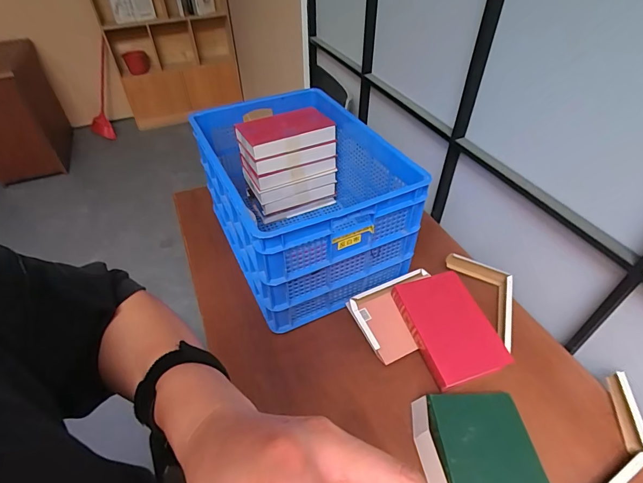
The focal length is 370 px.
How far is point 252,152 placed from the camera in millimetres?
1140

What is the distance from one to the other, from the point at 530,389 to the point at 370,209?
0.629 meters

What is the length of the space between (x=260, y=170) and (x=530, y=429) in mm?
1015

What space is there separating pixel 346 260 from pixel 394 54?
1.136 m

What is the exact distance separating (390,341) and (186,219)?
901 mm

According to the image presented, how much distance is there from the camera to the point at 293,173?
4.123ft

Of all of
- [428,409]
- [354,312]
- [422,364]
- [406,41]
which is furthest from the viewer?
[406,41]

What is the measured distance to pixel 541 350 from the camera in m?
0.999

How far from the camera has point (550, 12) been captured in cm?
88.8

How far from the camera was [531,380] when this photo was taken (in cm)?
96.5

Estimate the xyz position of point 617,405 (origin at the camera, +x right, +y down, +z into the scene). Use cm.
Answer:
(65.9, 36.3, 82.8)

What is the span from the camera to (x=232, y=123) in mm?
1214

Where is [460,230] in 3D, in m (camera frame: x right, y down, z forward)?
(0.500, -0.041, 1.334)

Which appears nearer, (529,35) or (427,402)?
(427,402)

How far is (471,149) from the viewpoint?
3.675ft

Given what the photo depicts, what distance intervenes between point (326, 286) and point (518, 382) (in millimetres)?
566

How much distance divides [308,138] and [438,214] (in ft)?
1.835

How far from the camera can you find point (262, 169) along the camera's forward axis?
1.183 meters

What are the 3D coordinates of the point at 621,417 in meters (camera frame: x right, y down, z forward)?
(0.652, 0.382, 0.810)

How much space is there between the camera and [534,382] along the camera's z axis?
0.959m

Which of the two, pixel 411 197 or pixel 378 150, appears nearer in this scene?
pixel 411 197

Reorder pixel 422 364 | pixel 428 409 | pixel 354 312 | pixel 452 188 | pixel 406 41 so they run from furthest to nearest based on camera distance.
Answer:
1. pixel 406 41
2. pixel 452 188
3. pixel 354 312
4. pixel 422 364
5. pixel 428 409

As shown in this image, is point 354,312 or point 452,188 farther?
point 452,188
